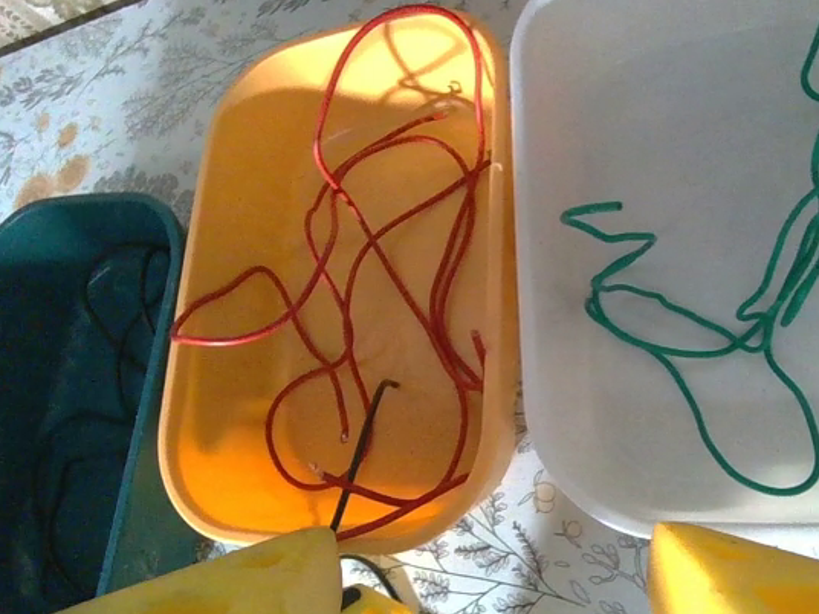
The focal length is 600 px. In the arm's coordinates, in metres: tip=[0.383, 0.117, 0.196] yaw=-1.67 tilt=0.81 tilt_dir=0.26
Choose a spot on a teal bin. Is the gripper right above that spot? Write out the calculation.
Teal bin: at (87, 264)
Spot straight below the gripper: (612, 534)
Error right in the picture ≈ -0.332 m
Error up in the picture ≈ 0.169 m
Picture right, in the arm's axes = (cos(yaw), sin(yaw)) = (cos(-1.67), sin(-1.67)) = (-0.099, -0.995)
Picture up, in the arm's axes = (-sin(yaw), cos(yaw)) = (0.995, -0.099)
Move = error right · picture right + error up · picture up = -0.332 · (-0.099, -0.995) + 0.169 · (0.995, -0.099) = (0.201, 0.314) m
New position = tip + move = (0.383, 0.117) + (0.201, 0.314) = (0.584, 0.431) m
Length of the move = √(0.201² + 0.314²) = 0.373 m
Lined up (within 0.02 m)? 0.373 ≥ 0.02, so no
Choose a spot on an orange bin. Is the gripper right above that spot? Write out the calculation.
Orange bin: at (410, 71)
Spot straight below the gripper: (612, 534)
Error right in the picture ≈ -0.089 m
Error up in the picture ≈ 0.231 m
Picture right, in the arm's axes = (cos(yaw), sin(yaw)) = (cos(-1.67), sin(-1.67)) = (-0.099, -0.995)
Picture up, in the arm's axes = (-sin(yaw), cos(yaw)) = (0.995, -0.099)
Move = error right · picture right + error up · picture up = -0.089 · (-0.099, -0.995) + 0.231 · (0.995, -0.099) = (0.239, 0.066) m
New position = tip + move = (0.383, 0.117) + (0.239, 0.066) = (0.622, 0.183) m
Length of the move = √(0.239² + 0.066²) = 0.248 m
Lined up (within 0.02 m)? 0.248 ≥ 0.02, so no
